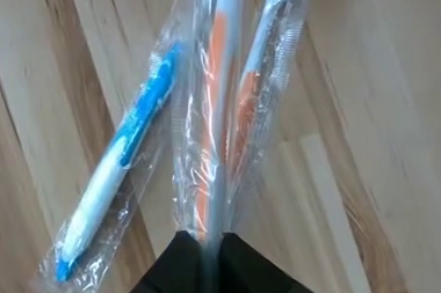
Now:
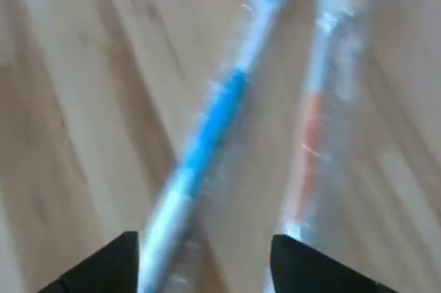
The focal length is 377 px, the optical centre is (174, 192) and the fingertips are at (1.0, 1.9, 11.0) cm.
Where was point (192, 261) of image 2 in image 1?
[119, 225]
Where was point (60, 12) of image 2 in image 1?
out of view
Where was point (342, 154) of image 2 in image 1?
[268, 136]
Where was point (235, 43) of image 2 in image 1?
[180, 16]
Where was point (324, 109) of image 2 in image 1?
[256, 90]
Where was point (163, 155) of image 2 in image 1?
[101, 122]
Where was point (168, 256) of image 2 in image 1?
[97, 221]
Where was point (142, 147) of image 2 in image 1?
[80, 112]
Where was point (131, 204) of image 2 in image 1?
[66, 167]
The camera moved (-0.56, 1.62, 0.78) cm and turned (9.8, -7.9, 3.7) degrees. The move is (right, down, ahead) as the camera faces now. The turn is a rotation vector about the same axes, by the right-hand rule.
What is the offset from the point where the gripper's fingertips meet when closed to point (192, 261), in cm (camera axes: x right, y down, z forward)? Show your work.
Same point in image 1: (119, 225)
Lens distortion: small
Corrected for the turn = (119, 225) rotated by (-9.8, 7.9, -3.7) degrees = (175, 293)
Shift in y = 293 - 261 = 32 px
Pixels from centre = 293 - 192 = 101 px
Depth = (focal length * move down - pixels from centre * move ahead) / shift = (377 * 1.62 - 101 * 0.78) / 32 = (610.74 - 78.78) / 32 = 531.96 / 32 = 16.6 cm
Right of the camera = (x - centre x) * depth / focal length = (192 - 174) * 16.6 / 377 = 0.8 cm
Down from the camera = (y - centre y) * depth / focal length = (261 - 192) * 16.6 / 377 = 3.0 cm
Offset = (right, down, depth) - fingertips = (0.8, 3.0, 16.6) - (1.0, 1.9, 11.0) = (-0.2, 1.1, 5.6) cm
Is that point where the fingertips would close? no
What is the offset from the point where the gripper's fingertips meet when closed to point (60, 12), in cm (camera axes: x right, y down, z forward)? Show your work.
Same point in image 1: out of view, so can't triangulate
Estimated depth ~ 19.7 cm
Right of the camera = (x - centre x) * depth / focal length = (60 - 174) * 19.7 / 377 = -6.0 cm
Down from the camera = (y - centre y) * depth / focal length = (12 - 192) * 19.7 / 377 = -9.4 cm
Offset = (right, down, depth) - fingertips = (-6.0, -9.4, 19.7) - (1.0, 1.9, 11.0) = (-7.0, -11.3, 8.7) cm
Is that point where the fingertips would close? no
